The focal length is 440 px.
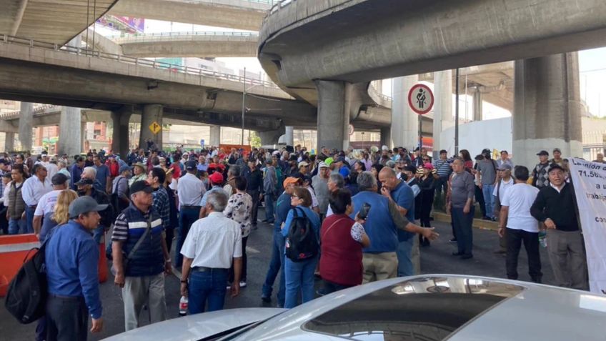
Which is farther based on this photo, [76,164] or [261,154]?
[261,154]

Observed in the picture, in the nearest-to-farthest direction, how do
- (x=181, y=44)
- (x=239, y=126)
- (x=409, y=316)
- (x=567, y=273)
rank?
1. (x=409, y=316)
2. (x=567, y=273)
3. (x=239, y=126)
4. (x=181, y=44)

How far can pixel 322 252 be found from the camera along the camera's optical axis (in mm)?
4543

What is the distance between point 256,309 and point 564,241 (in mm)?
4307

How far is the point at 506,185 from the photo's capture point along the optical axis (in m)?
8.41

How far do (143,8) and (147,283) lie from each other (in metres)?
48.6

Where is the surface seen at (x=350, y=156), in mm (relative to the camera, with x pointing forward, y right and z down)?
(15305, 1660, -499)

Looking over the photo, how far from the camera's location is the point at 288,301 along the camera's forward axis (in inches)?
187

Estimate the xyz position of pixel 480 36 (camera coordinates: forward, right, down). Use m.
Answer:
(13.79, 5.59, -4.21)

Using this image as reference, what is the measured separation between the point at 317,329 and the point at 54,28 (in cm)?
3986

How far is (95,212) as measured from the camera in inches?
152

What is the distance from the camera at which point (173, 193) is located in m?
8.30

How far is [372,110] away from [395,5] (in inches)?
1282

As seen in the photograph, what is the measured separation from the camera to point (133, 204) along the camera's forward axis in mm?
4340

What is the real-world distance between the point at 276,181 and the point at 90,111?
5488 cm

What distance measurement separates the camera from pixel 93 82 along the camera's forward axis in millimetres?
29969

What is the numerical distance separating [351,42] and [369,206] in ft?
50.7

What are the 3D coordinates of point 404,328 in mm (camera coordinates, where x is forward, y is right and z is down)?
(1782, 414, 642)

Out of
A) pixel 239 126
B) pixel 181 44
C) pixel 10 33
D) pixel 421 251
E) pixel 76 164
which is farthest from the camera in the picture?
pixel 181 44

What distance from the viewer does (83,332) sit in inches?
146

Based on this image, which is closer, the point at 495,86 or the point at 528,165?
the point at 528,165

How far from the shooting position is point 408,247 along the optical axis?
6000mm

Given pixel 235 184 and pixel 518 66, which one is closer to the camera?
pixel 235 184
